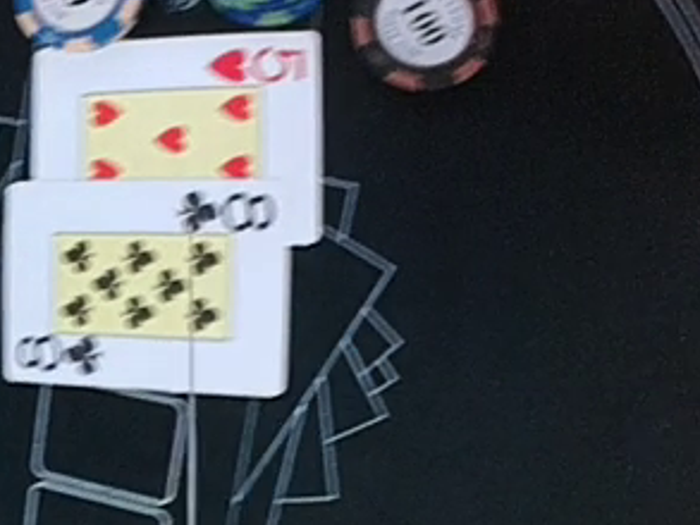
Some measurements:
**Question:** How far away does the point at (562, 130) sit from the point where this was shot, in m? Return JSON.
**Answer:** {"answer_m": 0.233}

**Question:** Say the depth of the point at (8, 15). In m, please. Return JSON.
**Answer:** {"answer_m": 0.241}

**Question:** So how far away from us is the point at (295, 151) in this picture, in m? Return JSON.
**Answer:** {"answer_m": 0.236}

